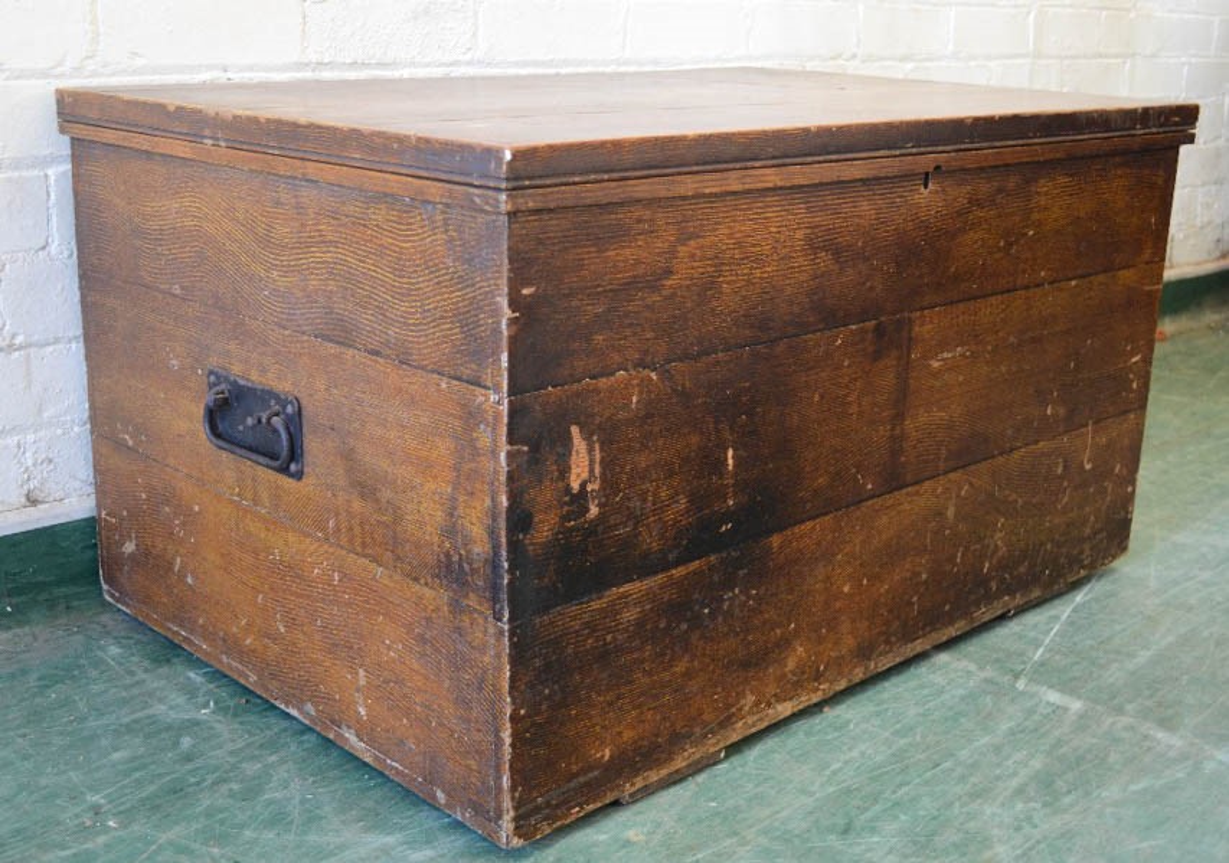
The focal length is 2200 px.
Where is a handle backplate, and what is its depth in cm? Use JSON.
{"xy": [254, 422], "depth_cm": 186.4}
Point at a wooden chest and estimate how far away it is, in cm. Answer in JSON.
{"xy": [604, 398], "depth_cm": 169.0}
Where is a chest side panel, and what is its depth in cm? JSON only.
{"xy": [368, 448], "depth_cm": 174.9}
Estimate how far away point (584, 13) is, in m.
2.527
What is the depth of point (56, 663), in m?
2.025
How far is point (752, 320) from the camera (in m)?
1.792
